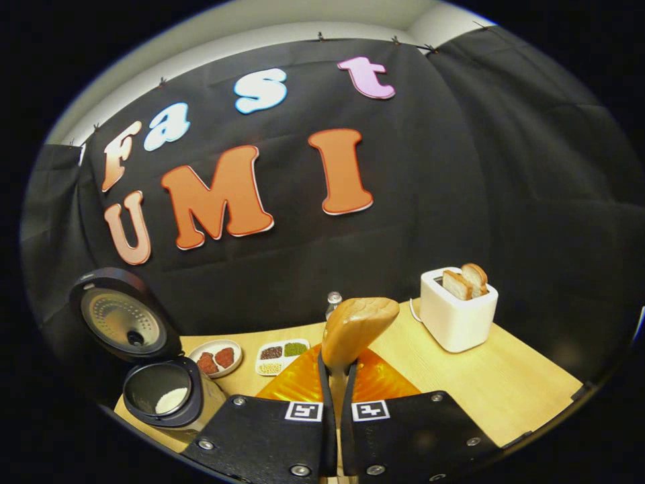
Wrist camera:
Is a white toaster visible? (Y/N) Y.
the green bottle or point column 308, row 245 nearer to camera I don't see a green bottle.
